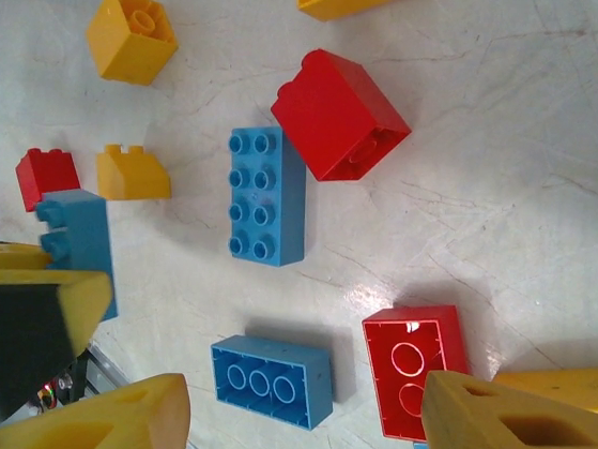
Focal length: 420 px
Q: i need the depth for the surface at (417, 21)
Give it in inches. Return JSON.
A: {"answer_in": 6.5}
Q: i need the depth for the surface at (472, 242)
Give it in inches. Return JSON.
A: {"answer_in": 6.3}
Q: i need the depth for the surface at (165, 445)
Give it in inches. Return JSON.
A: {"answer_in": 3.0}
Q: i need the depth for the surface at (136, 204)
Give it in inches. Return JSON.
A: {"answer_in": 11.5}
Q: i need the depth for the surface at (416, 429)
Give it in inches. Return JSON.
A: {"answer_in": 6.3}
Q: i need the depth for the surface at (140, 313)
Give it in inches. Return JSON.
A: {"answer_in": 12.0}
